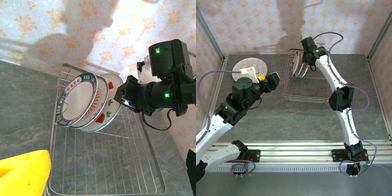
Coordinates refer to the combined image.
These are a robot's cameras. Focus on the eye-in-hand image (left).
- In order to align with the red-striped plate located at x=96, y=100, should the arm translate left or right?
A: right B: left
- B
- L/R offset to the green-rimmed plate located at x=75, y=102 from the tips?
A: left 0.131 m B: right 0.131 m
- A
- Determine the axial distance between the fingertips and the red-striped plate located at x=96, y=100.
A: 1.380 m B: 0.684 m C: 0.339 m
- C
- Along the line the hand is pointing, how far ahead of the fingertips does the green-rimmed plate located at x=75, y=102 lie?
A: 0.363 m B: 0.769 m C: 1.630 m D: 0.171 m
- A
